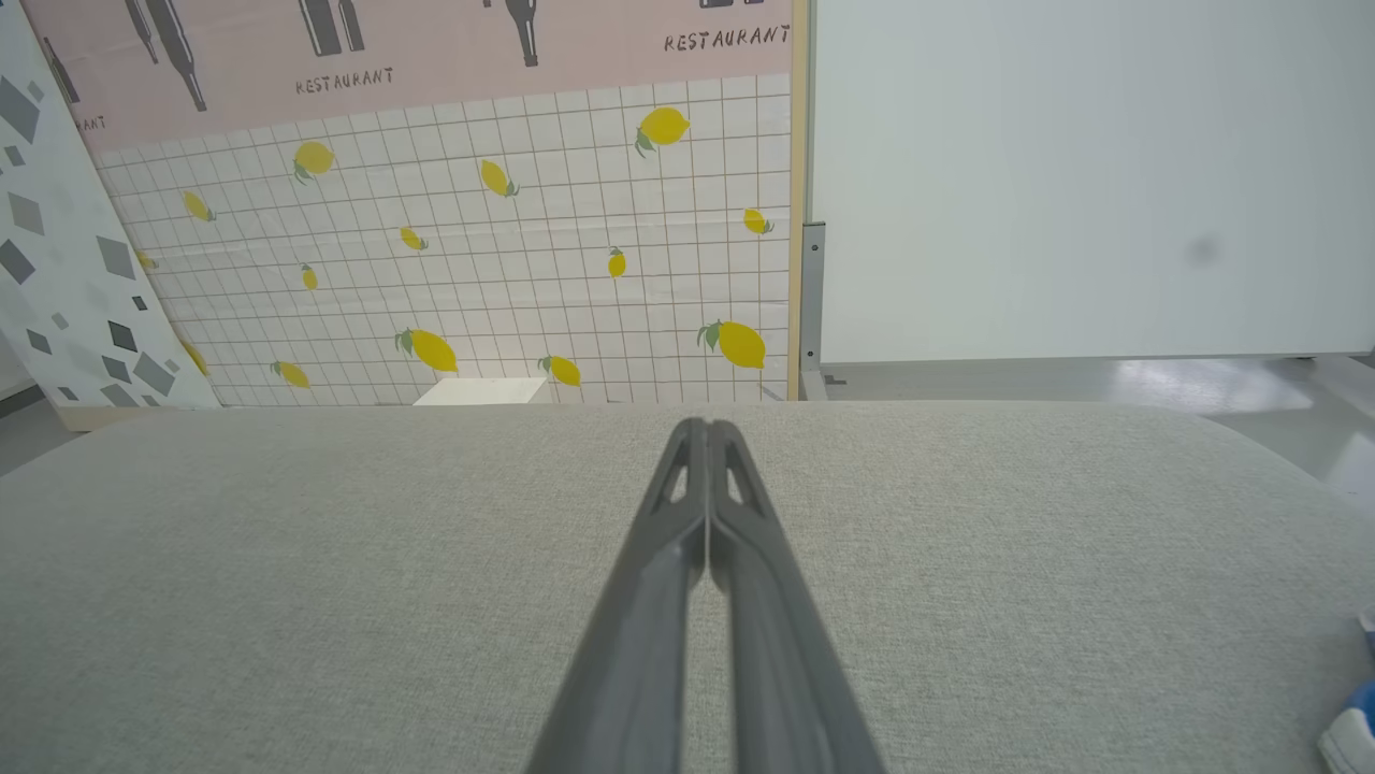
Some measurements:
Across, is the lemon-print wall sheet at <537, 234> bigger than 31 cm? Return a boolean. True
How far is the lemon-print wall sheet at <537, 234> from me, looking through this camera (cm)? 86.8 cm, roughly.
